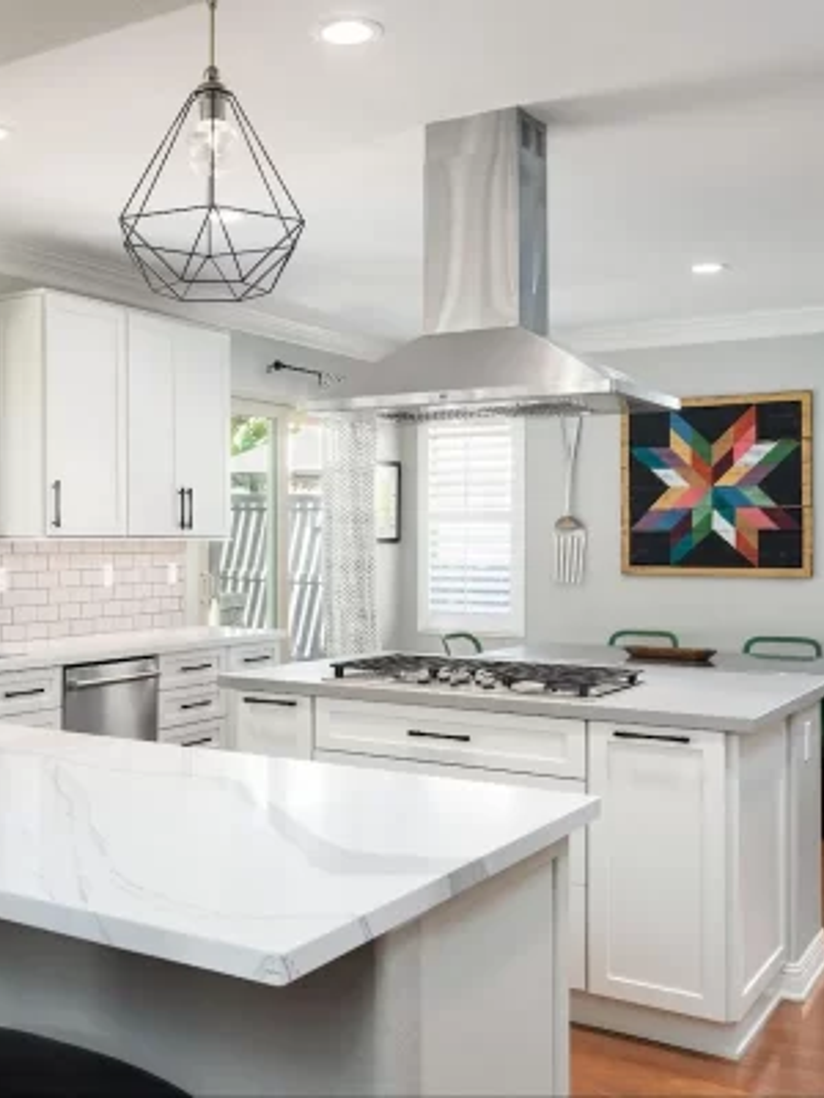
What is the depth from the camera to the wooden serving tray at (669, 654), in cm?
457.4
